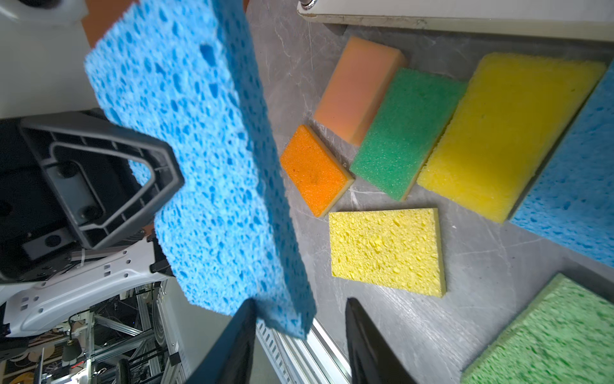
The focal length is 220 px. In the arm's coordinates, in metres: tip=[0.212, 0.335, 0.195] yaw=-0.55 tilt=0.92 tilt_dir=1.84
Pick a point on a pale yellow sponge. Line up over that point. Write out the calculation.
Pale yellow sponge: pixel (384, 244)
Spot straight below the gripper: (297, 309)
Error right in the image ≈ -0.028 m (as if seen from straight overhead; perspective puts the point's pixel right of the landing spot)
Error up in the image ≈ 0.006 m
Image right, in the arm's axes = (cos(yaw), sin(yaw)) = (cos(-0.55), sin(-0.55)) = (0.853, -0.523)
Image up, in the arm's axes = (-sin(yaw), cos(yaw)) = (0.523, 0.853)
Move = error right · image right + error up · image up = -0.028 · (0.853, -0.523) + 0.006 · (0.523, 0.853) = (-0.021, 0.020) m
Goal = tip + move = (0.212, 0.335) + (-0.021, 0.020) = (0.191, 0.355) m
Length of the move = √((-0.021)² + 0.020²) = 0.029 m
Lined up before moving (within 0.02 m)? 0.029 ≥ 0.02, so no
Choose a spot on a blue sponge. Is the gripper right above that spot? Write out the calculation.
Blue sponge: pixel (171, 67)
Spot straight below the gripper: (297, 309)
Error right in the image ≈ -0.003 m
Error up in the image ≈ 0.081 m
Image right, in the arm's axes = (cos(yaw), sin(yaw)) = (cos(-0.55), sin(-0.55)) = (0.853, -0.523)
Image up, in the arm's axes = (-sin(yaw), cos(yaw)) = (0.523, 0.853)
Move = error right · image right + error up · image up = -0.003 · (0.853, -0.523) + 0.081 · (0.523, 0.853) = (0.040, 0.071) m
Goal = tip + move = (0.212, 0.335) + (0.040, 0.071) = (0.252, 0.406) m
Length of the move = √(0.040² + 0.071²) = 0.081 m
Lined up (within 0.02 m)? 0.081 ≥ 0.02, so no
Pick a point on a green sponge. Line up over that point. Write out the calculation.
Green sponge: pixel (423, 96)
Spot straight below the gripper: (297, 309)
Error right in the image ≈ 0.019 m
Error up in the image ≈ 0.143 m
Image right, in the arm's axes = (cos(yaw), sin(yaw)) = (cos(-0.55), sin(-0.55)) = (0.853, -0.523)
Image up, in the arm's axes = (-sin(yaw), cos(yaw)) = (0.523, 0.853)
Move = error right · image right + error up · image up = 0.019 · (0.853, -0.523) + 0.143 · (0.523, 0.853) = (0.091, 0.112) m
Goal = tip + move = (0.212, 0.335) + (0.091, 0.112) = (0.303, 0.447) m
Length of the move = √(0.091² + 0.112²) = 0.144 m
Lined up before moving (within 0.02 m)? 0.144 ≥ 0.02, so no
